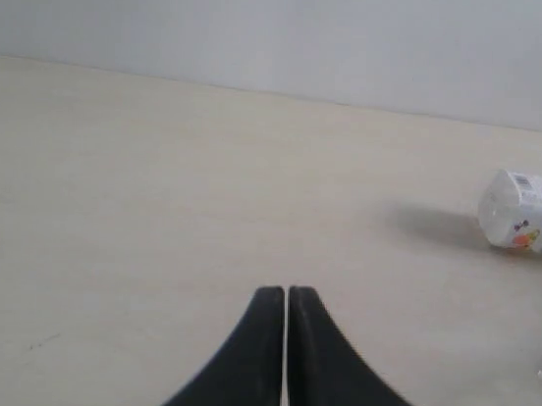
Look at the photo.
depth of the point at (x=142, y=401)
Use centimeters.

28.9 cm

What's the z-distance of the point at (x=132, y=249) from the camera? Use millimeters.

387 mm

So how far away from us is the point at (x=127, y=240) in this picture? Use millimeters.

395 mm

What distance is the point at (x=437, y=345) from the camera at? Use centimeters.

34.9 cm

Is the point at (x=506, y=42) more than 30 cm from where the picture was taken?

yes

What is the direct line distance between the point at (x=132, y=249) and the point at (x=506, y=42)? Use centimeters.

53.2 cm

